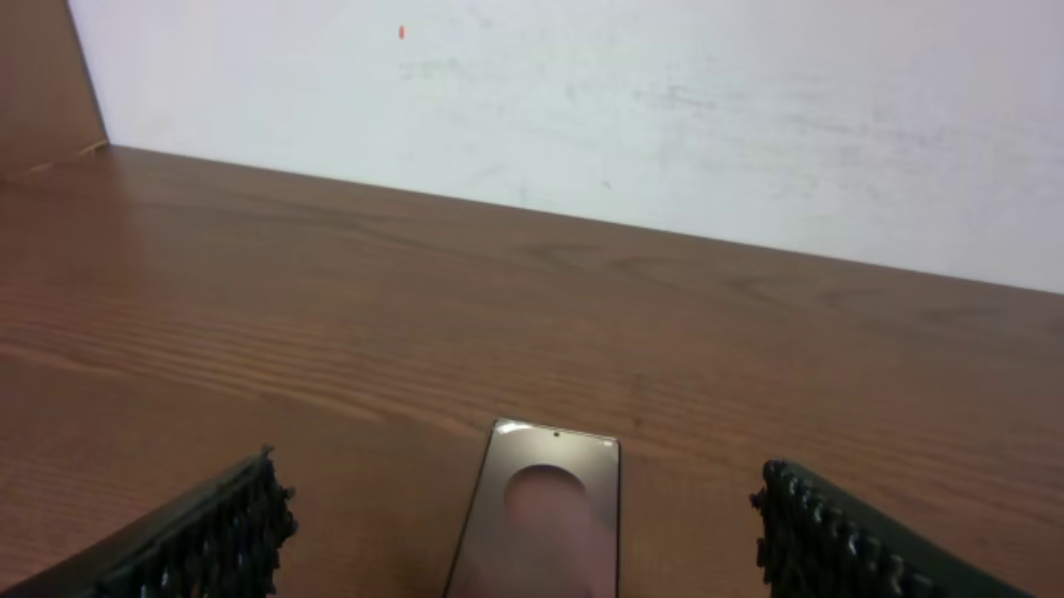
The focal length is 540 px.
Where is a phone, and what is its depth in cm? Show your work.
Pixel: (537, 550)
Edges: (470, 508), (619, 512)
Apparent size = √((619 − 470)² + (512 − 508)²) = 149 px
True size ≈ 7.9 cm
Distance from the camera = focal length × true size / apparent size = 540 × 7.9 / 149 = 28.6 cm
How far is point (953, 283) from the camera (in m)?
0.598
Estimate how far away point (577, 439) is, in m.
0.327
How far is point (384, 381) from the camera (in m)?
0.351
